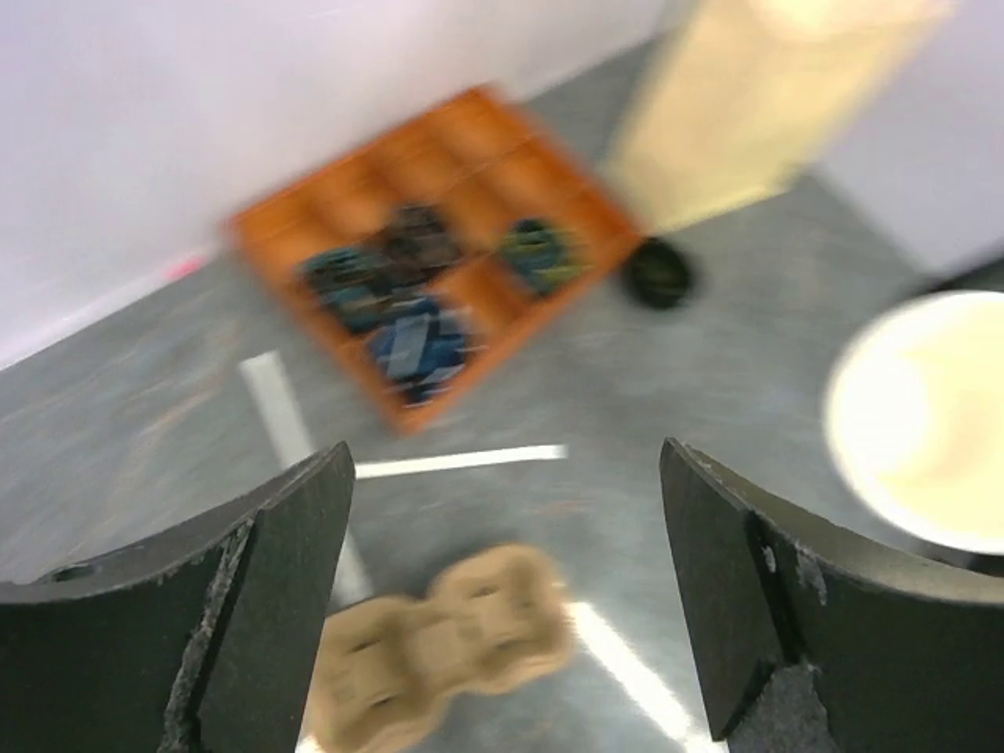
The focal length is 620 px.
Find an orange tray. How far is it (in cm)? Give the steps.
Location: (472, 157)
Endpoints: (361, 148), (523, 340)
Size in the image = √((523 − 361)² + (340 − 148)²) = 251 px
Real size ≈ 26.8 cm
Depth = focal length × real size ÷ size in the image = 620 × 26.8 ÷ 251 = 66.2 cm
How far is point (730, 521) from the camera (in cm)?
10.1
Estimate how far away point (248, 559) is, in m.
0.090
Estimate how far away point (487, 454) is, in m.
0.596
